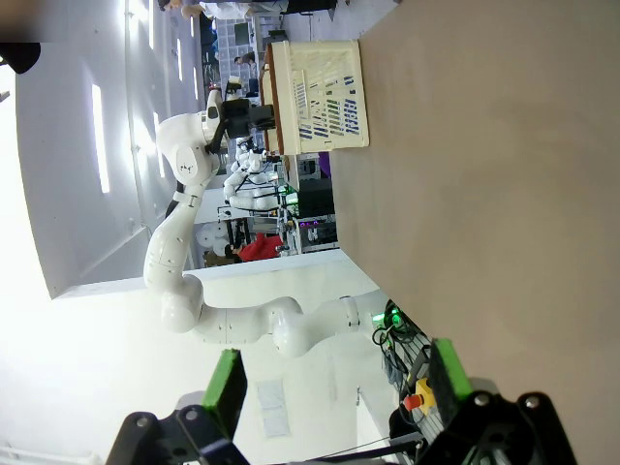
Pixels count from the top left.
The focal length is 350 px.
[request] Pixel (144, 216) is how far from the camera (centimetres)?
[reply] 342.1
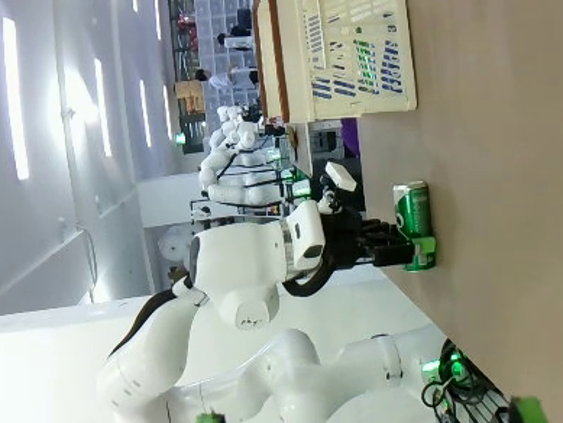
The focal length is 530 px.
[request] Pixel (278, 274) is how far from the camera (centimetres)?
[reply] 70.6
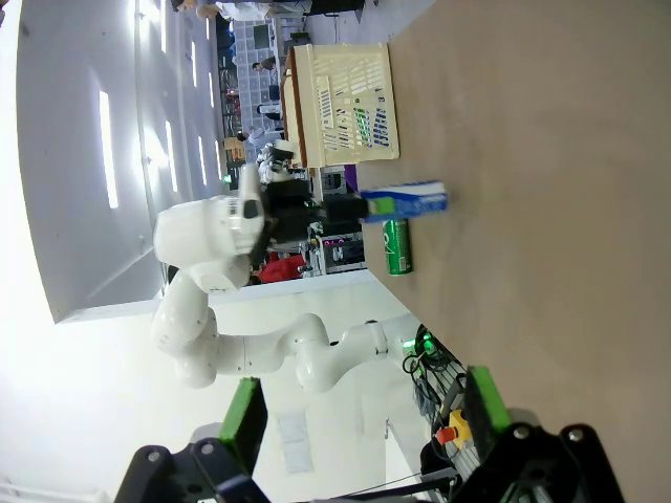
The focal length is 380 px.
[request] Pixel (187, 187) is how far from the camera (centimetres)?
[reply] 443.3
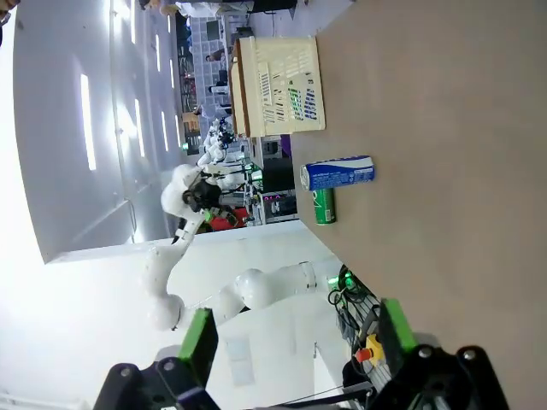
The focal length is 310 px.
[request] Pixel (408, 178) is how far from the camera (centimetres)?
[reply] 42.7
